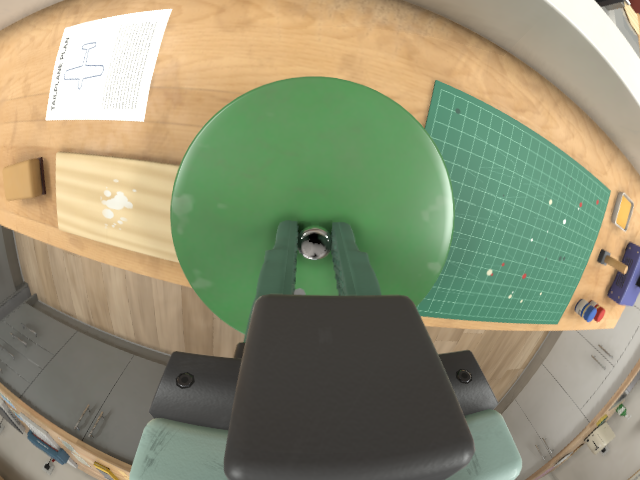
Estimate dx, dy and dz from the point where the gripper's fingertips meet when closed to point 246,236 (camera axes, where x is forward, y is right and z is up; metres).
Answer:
(0.002, -0.044, -0.002)

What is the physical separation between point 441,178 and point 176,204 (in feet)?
0.576

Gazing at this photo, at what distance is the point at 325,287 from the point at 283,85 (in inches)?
5.25

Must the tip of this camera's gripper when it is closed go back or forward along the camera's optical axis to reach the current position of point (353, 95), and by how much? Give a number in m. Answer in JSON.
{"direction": "back", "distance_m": 0.024}

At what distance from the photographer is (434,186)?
0.165 m

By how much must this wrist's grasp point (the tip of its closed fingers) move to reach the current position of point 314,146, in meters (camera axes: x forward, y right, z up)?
(-0.015, 0.000, 0.051)

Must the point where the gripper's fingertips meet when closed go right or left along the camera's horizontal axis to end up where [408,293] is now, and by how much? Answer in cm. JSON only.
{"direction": "right", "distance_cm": 6.9}

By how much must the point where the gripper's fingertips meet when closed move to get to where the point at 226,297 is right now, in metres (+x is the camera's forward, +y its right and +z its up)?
(0.018, -0.064, -0.046)

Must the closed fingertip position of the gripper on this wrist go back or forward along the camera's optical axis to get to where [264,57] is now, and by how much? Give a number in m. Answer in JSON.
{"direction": "forward", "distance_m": 0.074}

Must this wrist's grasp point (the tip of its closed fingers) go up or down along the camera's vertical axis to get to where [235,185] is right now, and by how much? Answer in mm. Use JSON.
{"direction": "up", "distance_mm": 29}

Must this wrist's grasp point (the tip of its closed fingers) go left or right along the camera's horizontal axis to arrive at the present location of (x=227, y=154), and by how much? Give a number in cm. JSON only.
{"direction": "left", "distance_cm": 5.2}

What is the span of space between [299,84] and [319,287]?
132 millimetres

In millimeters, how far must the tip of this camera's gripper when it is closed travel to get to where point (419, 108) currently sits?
210

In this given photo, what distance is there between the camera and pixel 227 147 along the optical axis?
151 millimetres

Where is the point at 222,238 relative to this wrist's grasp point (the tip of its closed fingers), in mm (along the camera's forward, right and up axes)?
(2, -60, -3)

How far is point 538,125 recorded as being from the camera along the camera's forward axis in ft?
0.894

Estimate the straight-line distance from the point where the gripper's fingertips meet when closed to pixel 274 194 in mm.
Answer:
34

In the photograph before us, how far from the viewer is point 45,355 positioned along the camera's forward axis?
935mm

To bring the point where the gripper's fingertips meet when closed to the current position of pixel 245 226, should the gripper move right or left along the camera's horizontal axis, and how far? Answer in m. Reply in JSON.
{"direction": "left", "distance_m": 0.044}

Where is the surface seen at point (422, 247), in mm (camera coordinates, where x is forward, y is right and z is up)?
(179, 71, -5)
